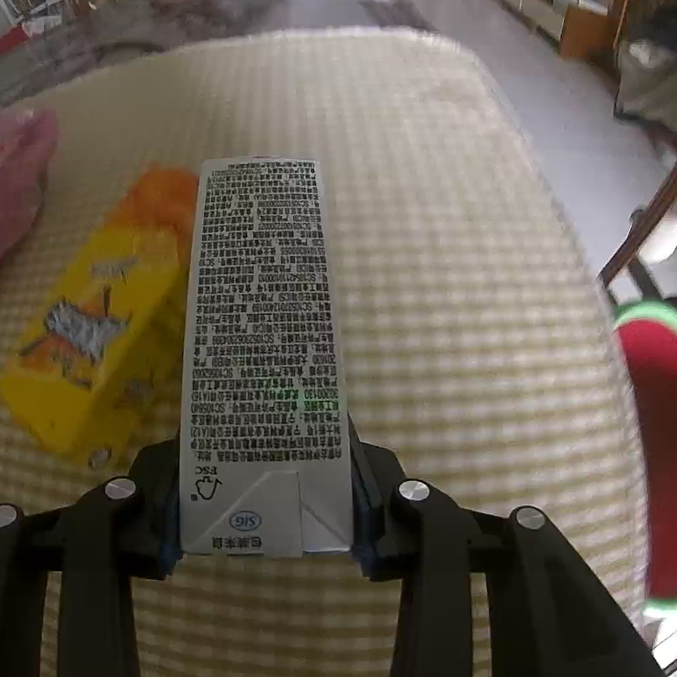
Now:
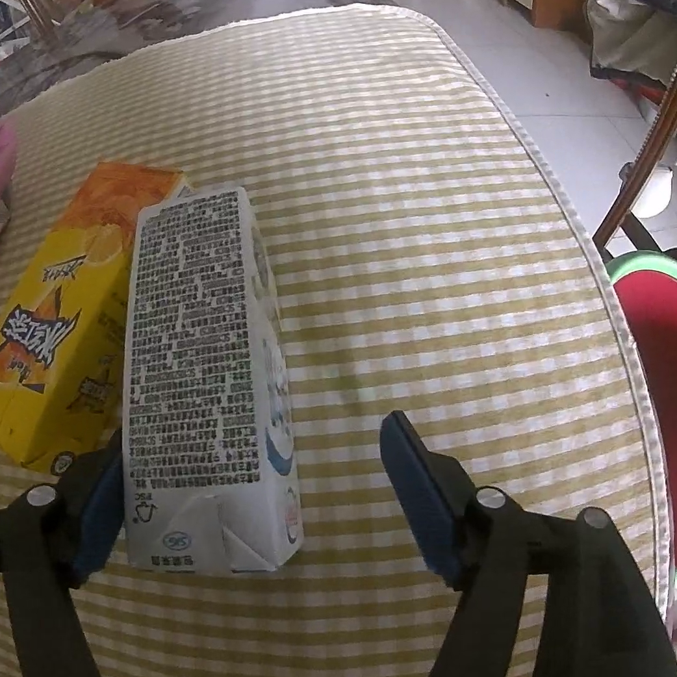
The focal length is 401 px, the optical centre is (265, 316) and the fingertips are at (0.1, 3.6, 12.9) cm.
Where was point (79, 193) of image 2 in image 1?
[129, 194]
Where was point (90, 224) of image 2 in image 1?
[142, 227]
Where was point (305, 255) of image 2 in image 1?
[344, 280]
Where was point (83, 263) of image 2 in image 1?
[135, 265]
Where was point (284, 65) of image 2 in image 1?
[330, 87]
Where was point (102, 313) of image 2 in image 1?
[155, 318]
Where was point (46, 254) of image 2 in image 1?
[92, 250]
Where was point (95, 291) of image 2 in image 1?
[148, 295]
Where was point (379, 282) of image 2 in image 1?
[410, 313]
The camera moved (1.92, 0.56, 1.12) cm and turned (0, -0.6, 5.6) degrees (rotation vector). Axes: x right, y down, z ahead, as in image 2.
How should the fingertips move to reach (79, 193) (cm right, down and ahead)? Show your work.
Same point in image 1: (129, 194)
Lens distortion: too large to triangulate
Depth by eye ≈ 16.7 cm
Right of the camera ≈ -8.7 cm
Down from the camera ≈ -5.8 cm
From the fingertips = (right, down, depth) - fingertips = (-8.7, -5.8, 16.7) - (0.1, 3.6, 12.9) = (-8.8, -9.4, 3.8) cm
If I closed now, would that point be between the fingertips? no
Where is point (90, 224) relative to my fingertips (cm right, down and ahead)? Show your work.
Same point in image 1: (142, 227)
Lens distortion: too large to triangulate
Depth by eye ≈ 15.5 cm
Right of the camera ≈ -7.4 cm
Down from the camera ≈ -3.9 cm
From the fingertips = (right, down, depth) - fingertips = (-7.4, -3.9, 15.5) - (0.1, 3.6, 12.9) = (-7.5, -7.5, 2.6) cm
If I closed now, would that point be between the fingertips? no
